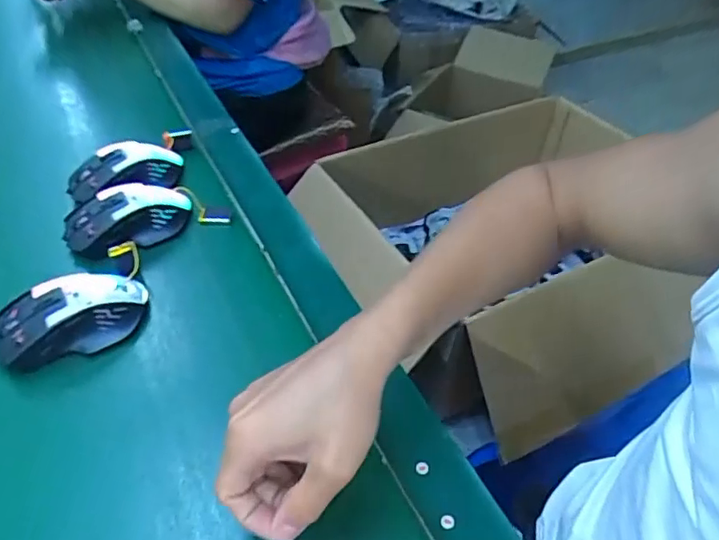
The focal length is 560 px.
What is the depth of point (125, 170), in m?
0.573
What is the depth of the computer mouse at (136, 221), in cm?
54.0
